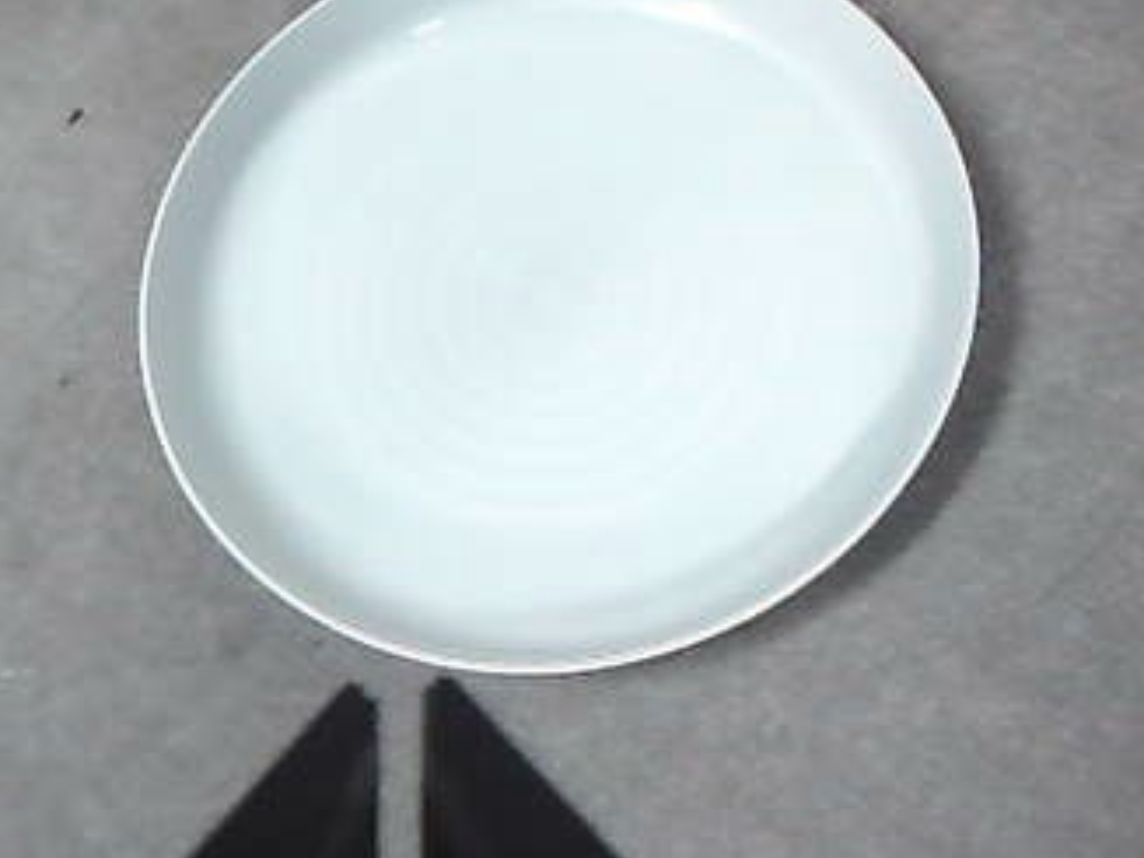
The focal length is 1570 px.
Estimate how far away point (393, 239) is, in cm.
37.5
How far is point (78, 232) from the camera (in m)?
0.401
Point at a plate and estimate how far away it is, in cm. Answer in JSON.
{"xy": [561, 288], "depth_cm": 36.1}
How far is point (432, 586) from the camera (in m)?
0.338
